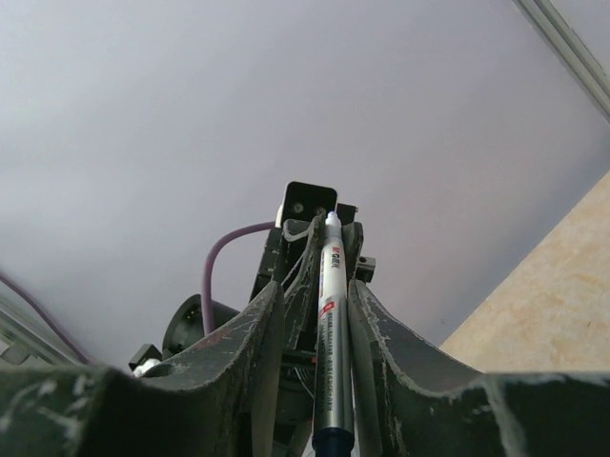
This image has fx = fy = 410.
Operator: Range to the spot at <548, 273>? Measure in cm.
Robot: 65.9cm.
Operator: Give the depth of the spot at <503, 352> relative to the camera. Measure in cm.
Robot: 61.8cm.
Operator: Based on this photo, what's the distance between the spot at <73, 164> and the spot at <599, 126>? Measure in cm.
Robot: 95.7cm.
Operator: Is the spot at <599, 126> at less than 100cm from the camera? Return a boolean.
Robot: True
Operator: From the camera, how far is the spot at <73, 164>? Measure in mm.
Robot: 703mm.
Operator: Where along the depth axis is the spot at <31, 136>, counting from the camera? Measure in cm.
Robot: 69.1cm.
